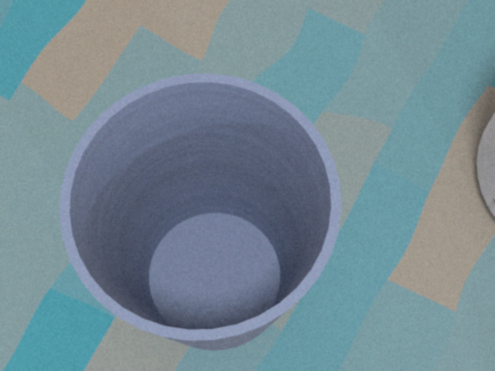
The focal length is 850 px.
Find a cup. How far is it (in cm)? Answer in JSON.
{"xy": [200, 209], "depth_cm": 34.0}
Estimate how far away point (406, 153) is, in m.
0.357
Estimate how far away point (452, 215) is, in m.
0.347
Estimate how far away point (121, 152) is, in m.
0.276
